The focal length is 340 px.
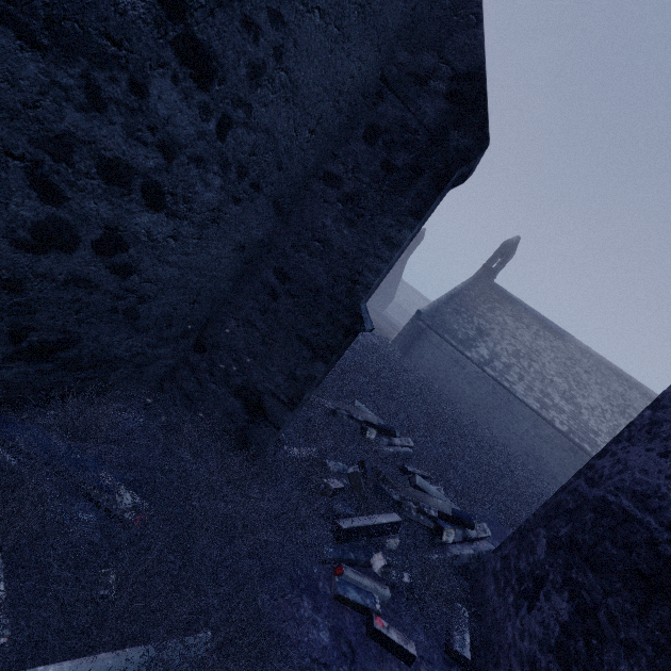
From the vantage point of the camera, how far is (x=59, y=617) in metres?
1.69

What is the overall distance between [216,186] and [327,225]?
1035 millimetres

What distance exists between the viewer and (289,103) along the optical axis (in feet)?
8.12

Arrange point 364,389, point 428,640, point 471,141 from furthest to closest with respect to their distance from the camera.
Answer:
point 364,389 → point 428,640 → point 471,141

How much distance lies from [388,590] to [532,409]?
21.2 metres

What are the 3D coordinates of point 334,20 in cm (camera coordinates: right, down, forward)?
(0, -214, 231)

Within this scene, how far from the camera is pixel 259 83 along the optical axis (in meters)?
2.23

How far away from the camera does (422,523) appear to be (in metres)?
4.83

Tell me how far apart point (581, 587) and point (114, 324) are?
462cm

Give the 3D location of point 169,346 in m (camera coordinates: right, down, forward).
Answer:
(-1.59, 0.11, 3.27)

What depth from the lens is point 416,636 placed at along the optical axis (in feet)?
11.2

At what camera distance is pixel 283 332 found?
3349 mm

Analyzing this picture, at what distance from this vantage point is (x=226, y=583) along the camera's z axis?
2420 millimetres

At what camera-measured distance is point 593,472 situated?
4.38m

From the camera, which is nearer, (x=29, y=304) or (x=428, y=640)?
(x=29, y=304)

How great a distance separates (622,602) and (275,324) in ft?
11.9

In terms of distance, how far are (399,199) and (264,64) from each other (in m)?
1.44

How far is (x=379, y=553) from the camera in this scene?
12.7 feet

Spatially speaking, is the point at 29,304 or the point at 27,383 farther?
the point at 27,383

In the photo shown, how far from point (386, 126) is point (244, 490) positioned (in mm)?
3581

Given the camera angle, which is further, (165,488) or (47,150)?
(165,488)

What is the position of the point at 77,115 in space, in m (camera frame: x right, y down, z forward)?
(-1.29, -1.09, 1.69)

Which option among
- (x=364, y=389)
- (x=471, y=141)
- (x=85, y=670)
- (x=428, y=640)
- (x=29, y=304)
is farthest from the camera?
(x=364, y=389)
